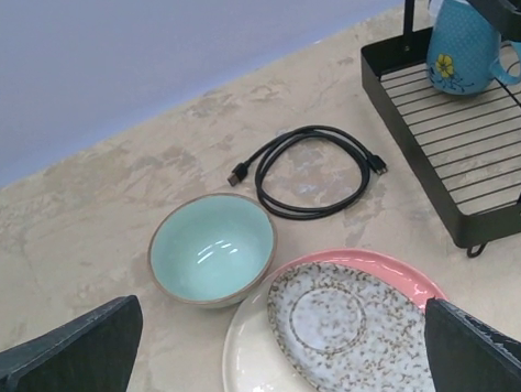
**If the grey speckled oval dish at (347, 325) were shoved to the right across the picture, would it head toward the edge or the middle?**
the edge

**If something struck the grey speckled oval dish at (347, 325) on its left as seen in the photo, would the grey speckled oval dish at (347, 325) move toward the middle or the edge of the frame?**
the edge

